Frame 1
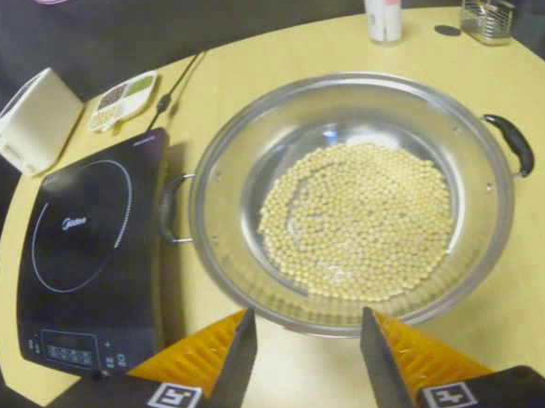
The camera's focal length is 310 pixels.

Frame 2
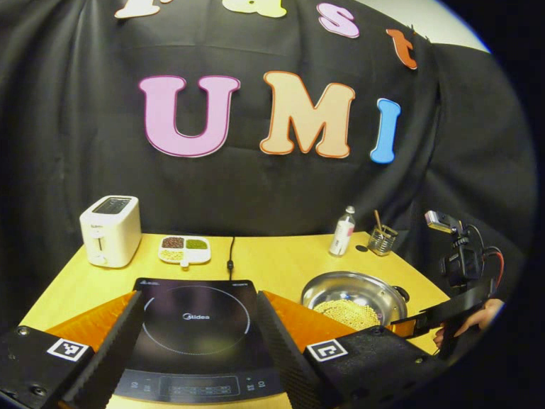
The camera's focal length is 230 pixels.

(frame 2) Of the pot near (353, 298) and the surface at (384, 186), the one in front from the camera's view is the pot near (353, 298).
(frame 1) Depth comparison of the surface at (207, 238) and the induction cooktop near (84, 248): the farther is the induction cooktop near (84, 248).
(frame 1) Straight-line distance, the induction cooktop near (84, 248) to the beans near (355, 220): 30.4 centimeters.
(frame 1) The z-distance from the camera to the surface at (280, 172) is 32.6 centimeters.
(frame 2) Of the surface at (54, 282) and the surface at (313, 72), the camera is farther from the surface at (313, 72).
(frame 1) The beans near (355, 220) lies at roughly 28.0 centimeters from the camera.
